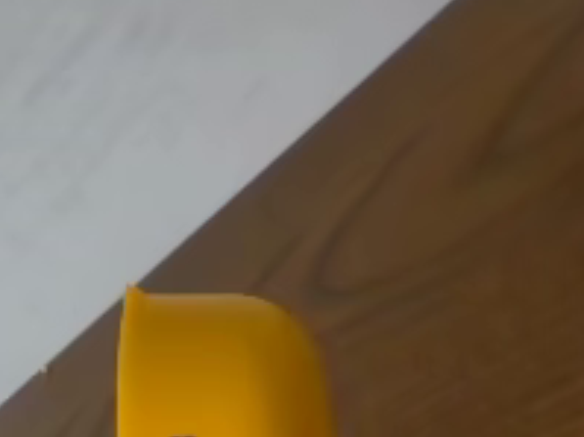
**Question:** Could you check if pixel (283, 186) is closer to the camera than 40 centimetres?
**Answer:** no

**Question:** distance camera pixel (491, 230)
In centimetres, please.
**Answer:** 42 centimetres

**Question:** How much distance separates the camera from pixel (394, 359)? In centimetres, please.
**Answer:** 43 centimetres

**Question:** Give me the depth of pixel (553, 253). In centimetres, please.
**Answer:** 39 centimetres

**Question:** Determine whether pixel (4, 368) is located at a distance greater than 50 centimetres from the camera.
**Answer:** yes

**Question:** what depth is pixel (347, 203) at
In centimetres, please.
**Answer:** 50 centimetres

